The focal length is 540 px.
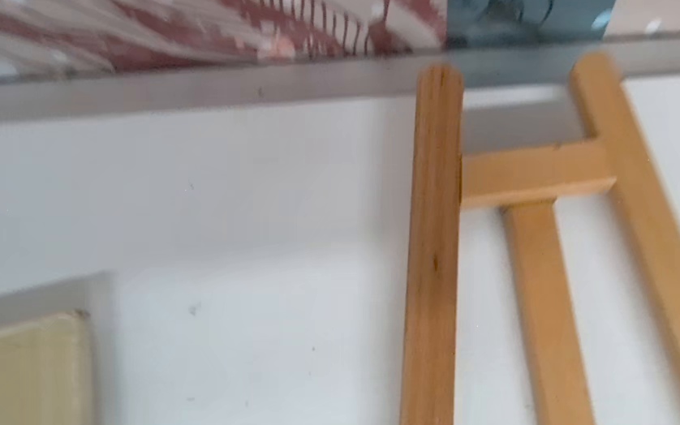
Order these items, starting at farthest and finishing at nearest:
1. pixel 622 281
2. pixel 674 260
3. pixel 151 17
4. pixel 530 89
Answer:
pixel 151 17 > pixel 530 89 > pixel 622 281 > pixel 674 260

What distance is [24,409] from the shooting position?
21.6 cm

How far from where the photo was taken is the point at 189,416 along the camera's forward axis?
22.4 centimetres

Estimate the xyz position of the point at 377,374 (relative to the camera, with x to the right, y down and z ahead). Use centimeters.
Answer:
(1.7, 5.9, 21.8)

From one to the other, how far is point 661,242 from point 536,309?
0.178ft

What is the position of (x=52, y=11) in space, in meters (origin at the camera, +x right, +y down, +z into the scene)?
(-0.114, -0.079, 0.267)

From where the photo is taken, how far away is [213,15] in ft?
0.880

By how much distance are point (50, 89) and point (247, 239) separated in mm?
122

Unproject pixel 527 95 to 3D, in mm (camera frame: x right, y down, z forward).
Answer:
(89, -52, 246)

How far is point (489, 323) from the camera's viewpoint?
21.8 cm

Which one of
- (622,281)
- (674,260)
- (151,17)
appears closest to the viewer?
(674,260)

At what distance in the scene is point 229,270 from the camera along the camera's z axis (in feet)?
0.784

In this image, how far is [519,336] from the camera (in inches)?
8.44

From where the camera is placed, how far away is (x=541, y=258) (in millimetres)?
207

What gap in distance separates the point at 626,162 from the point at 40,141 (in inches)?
9.49

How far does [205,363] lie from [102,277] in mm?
52

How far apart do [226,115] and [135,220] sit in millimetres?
54

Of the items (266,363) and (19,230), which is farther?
(19,230)

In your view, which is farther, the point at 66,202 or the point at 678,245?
the point at 66,202

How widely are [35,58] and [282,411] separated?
192 mm

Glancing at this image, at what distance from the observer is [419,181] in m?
0.208

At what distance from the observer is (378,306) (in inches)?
8.90

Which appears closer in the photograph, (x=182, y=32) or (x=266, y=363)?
(x=266, y=363)
